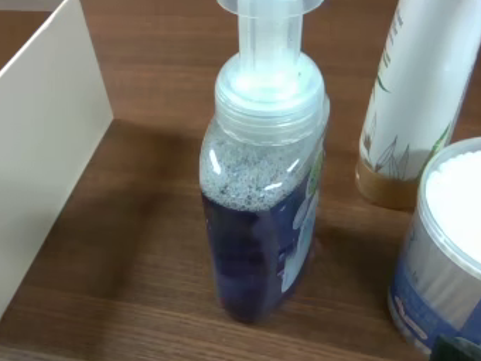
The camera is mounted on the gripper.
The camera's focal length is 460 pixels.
Going sideways from the right border of the picture to the tube, would the path cross the pump bottle seen at [266, 181]'s horizontal position?
no
Which side border of the image, left or right, has more space between it and the tube?
left
